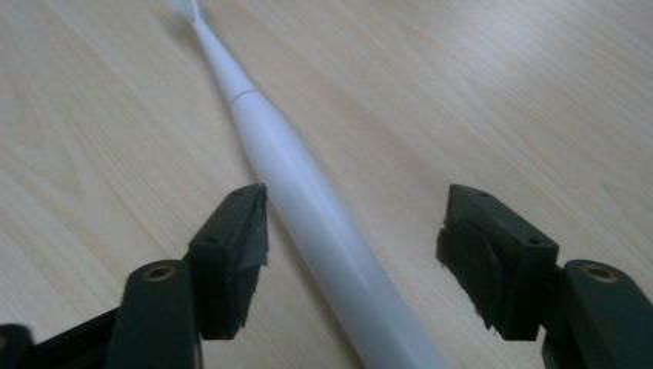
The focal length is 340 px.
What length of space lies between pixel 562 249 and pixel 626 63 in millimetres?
146

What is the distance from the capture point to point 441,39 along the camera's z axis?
0.679 feet

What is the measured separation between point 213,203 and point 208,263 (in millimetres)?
94

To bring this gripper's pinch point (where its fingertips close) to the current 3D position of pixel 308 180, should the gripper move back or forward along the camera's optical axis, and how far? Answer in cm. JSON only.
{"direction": "forward", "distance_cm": 3.2}

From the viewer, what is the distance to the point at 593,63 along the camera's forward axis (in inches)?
8.48

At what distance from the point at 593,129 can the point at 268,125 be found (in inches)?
7.49

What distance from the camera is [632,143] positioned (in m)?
0.20

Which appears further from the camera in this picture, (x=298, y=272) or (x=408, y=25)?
(x=408, y=25)

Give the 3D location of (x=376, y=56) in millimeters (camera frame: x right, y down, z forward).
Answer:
(30, -76, 196)

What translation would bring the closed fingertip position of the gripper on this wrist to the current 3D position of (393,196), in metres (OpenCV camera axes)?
(0.025, -0.003, 0.055)

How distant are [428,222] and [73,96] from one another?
0.19 meters

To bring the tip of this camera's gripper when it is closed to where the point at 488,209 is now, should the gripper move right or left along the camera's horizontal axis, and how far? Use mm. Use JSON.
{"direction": "right", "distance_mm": 31}

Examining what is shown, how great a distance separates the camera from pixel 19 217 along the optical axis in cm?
14.3

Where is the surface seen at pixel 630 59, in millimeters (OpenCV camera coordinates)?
(203, -84, 221)

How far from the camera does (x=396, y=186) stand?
169mm

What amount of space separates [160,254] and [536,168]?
19.6 cm

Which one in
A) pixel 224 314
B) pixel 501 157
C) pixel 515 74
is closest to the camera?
pixel 224 314

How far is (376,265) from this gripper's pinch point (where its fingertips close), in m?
0.03

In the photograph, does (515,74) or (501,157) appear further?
(515,74)

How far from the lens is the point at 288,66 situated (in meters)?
0.19

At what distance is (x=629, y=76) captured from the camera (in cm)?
21.5

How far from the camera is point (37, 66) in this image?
0.552ft

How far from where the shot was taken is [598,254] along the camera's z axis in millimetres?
170

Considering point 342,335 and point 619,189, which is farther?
point 619,189

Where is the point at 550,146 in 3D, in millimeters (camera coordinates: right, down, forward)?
(128, -22, 189)

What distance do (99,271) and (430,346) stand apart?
139 millimetres

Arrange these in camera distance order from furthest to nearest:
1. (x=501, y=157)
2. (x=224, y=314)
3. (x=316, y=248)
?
(x=501, y=157)
(x=316, y=248)
(x=224, y=314)
